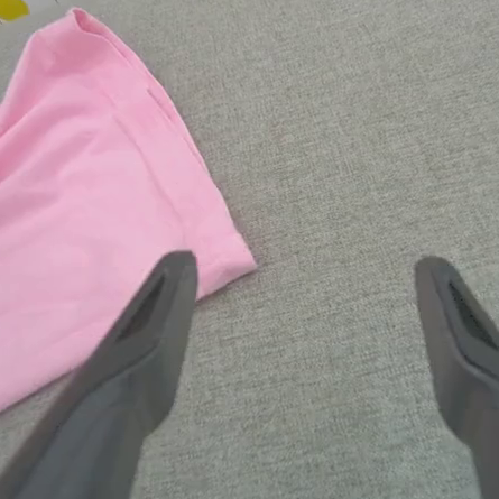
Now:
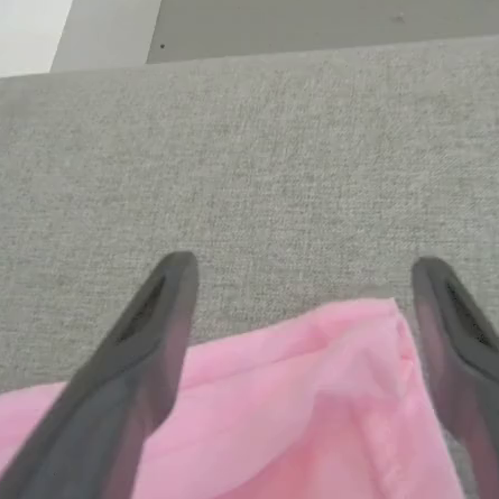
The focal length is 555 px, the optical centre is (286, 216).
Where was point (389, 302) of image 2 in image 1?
[77, 31]
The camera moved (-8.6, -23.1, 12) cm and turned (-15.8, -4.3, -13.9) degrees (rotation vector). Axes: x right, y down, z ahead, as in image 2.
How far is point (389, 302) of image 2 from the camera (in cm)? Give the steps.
In image 1: (77, 31)
Lens distortion: small
Corrected for the turn = (77, 31) rotated by (15.8, 4.3, 13.9) degrees = (171, -202)
Parallax in y = -202 - 302 = -504 px
Pixels from centre = -202 - 216 = -418 px
Depth = (focal length × move down - pixels from centre × move ahead) / parallax = (555 × (-23.1) - (-418) × 12) / (-504) = (-12820.5 - (-5016)) / (-504) = -7804.5 / (-504) = 15.5 cm
